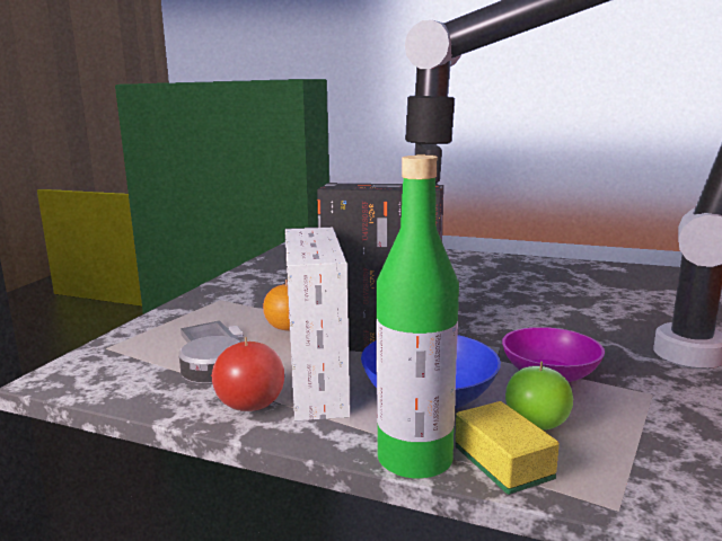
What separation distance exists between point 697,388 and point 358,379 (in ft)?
1.363

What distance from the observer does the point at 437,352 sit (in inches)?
21.69

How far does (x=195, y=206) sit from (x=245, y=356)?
146.7 cm

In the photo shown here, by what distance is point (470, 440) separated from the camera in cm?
60.5

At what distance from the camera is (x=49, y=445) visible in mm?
2274

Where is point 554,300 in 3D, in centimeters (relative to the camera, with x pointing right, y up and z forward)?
(33.5, -5.2, 106.7)

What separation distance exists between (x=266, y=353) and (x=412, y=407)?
20.4 centimetres

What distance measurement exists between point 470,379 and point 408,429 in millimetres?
201

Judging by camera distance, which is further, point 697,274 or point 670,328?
point 670,328

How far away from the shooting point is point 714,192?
0.762 metres

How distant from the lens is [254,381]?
670 millimetres

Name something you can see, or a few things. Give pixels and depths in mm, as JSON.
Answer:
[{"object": "bottle", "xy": [416, 336], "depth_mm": 543}, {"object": "sponge", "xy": [507, 446], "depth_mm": 564}, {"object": "box", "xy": [318, 324], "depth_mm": 656}, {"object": "bowl", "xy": [554, 351], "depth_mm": 832}]

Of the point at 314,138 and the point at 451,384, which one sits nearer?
the point at 451,384

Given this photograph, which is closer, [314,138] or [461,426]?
[461,426]

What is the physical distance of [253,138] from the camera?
1.899 m

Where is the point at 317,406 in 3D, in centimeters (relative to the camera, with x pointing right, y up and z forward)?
(-4.9, -15.3, 68.4)

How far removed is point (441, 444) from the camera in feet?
1.914

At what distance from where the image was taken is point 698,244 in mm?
771
